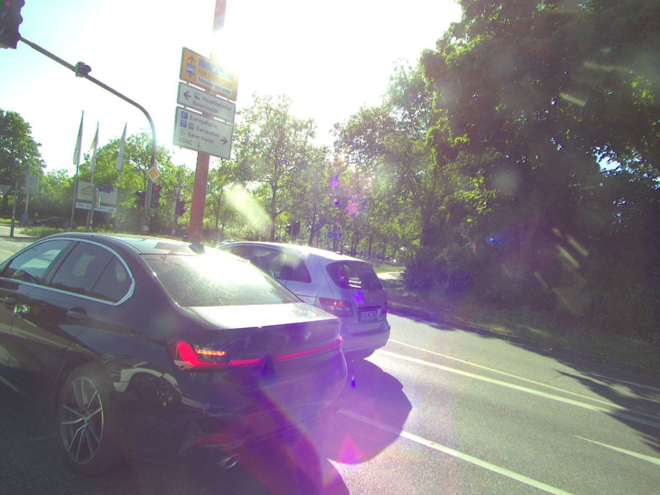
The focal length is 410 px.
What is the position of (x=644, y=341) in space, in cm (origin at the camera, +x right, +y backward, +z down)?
(834, -1051, 240)

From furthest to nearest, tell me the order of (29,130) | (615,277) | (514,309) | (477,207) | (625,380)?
(29,130) → (477,207) → (514,309) → (615,277) → (625,380)

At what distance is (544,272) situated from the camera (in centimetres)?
1450

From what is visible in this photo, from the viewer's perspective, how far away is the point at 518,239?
1629 cm

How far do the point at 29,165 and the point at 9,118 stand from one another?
829 centimetres

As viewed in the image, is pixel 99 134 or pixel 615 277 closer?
pixel 615 277

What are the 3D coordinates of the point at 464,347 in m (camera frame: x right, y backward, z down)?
(2.92, -8.67, 2.08)

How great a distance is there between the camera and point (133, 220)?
76.9m

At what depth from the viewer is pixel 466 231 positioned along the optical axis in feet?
62.7

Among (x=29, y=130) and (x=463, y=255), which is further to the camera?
(x=29, y=130)

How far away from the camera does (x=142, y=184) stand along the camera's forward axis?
140 ft

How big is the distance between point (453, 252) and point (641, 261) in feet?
20.6

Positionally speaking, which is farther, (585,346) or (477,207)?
(477,207)

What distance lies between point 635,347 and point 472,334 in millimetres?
4038

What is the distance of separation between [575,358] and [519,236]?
287 inches

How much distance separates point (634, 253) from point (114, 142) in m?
41.8

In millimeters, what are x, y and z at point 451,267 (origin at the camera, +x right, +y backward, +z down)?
(4710, -15631, 766)

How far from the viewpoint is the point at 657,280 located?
11485mm

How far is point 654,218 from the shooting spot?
512 inches

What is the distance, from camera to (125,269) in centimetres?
280

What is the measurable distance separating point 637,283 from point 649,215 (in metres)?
1.87

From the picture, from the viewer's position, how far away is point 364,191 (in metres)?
31.3

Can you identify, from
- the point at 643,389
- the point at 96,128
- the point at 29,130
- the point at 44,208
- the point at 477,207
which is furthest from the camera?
the point at 44,208
